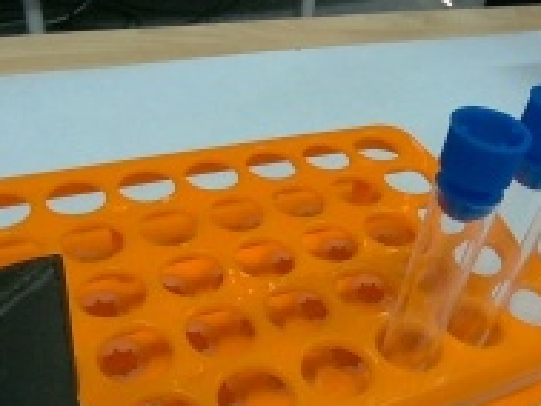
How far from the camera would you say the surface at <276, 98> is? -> about 371 mm
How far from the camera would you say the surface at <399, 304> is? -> about 154 mm
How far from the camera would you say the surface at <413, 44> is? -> about 458 mm
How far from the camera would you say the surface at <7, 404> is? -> about 71 mm
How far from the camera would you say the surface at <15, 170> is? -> about 291 mm
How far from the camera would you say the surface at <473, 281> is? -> about 161 mm
